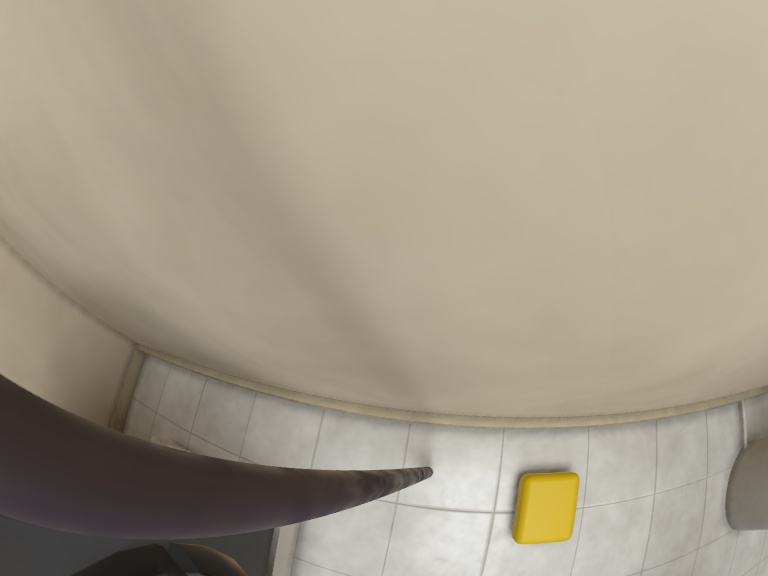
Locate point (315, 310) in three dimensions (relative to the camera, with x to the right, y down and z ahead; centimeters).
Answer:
(-7.1, 2.3, 29.6)

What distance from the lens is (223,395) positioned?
1.031m

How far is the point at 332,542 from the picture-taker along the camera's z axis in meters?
0.672

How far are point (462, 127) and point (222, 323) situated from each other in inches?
17.21

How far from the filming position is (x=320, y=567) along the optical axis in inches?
24.45

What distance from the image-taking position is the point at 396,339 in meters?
0.325

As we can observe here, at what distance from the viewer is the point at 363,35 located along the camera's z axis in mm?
80

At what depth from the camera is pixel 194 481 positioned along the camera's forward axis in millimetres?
65

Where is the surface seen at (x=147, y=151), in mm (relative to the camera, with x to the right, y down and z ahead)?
(-158, -91, 135)

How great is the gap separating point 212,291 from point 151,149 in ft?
0.678

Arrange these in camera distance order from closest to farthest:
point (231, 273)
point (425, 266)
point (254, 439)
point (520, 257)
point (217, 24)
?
point (217, 24) → point (520, 257) → point (425, 266) → point (231, 273) → point (254, 439)

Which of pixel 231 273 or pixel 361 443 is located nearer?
pixel 231 273

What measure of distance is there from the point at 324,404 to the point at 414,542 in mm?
534

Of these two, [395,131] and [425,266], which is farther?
[425,266]

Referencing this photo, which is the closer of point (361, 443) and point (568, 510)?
point (568, 510)

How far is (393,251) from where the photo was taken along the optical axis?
191mm

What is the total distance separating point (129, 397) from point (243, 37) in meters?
1.806

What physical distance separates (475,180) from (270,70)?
108mm

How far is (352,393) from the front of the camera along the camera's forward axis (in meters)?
0.704

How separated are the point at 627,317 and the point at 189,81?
0.363 metres

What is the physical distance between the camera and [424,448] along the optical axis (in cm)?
80.6

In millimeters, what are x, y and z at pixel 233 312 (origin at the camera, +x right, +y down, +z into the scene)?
(-202, 33, 355)

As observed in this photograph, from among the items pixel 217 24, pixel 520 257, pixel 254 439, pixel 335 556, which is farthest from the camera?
pixel 254 439
